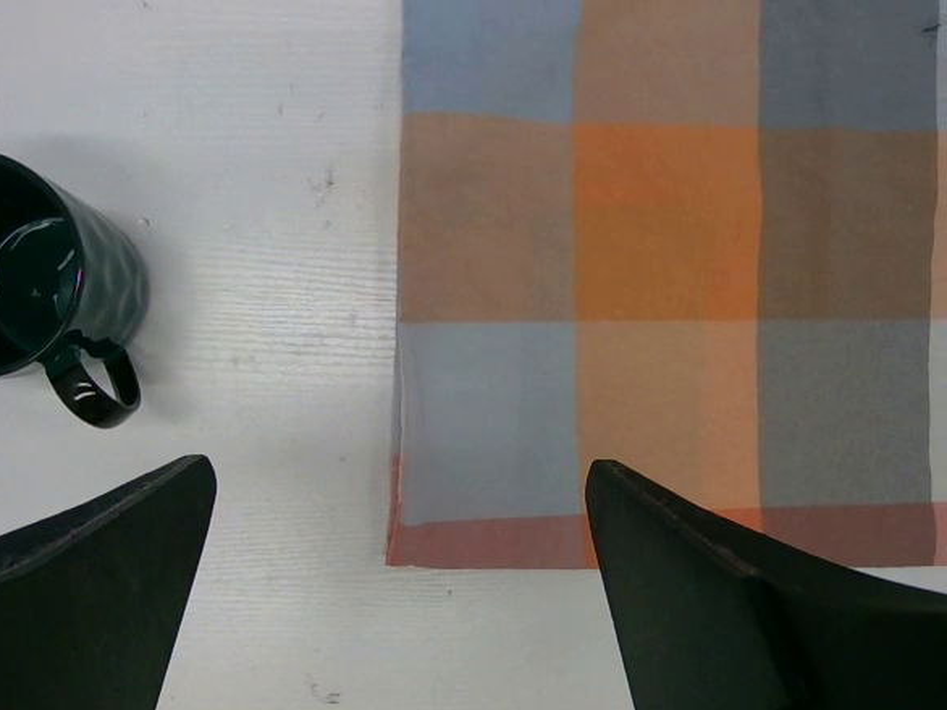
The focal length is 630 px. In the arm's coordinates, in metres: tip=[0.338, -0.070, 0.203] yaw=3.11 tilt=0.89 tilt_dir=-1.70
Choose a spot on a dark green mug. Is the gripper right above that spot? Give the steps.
Dark green mug: pixel (10, 267)
Going straight down, the gripper lands at: (376, 430)
Error right in the picture: about -0.182 m
Error up in the picture: about 0.081 m
Picture right, in the arm's axes = (cos(yaw), sin(yaw)) = (cos(3.11), sin(3.11)) = (-1.000, 0.032)
Picture up, in the arm's axes = (-sin(yaw), cos(yaw)) = (-0.032, -1.000)
Move = error right * picture right + error up * picture up = -0.182 * (-1.000, 0.032) + 0.081 * (-0.032, -1.000) = (0.179, -0.087) m
New position = tip + move = (0.338, -0.070) + (0.179, -0.087) = (0.517, -0.157) m
Length of the move = sqrt(0.179^2 + (-0.087)^2) = 0.199 m
Lined up (within 0.02 m)? 0.199 >= 0.02, so no
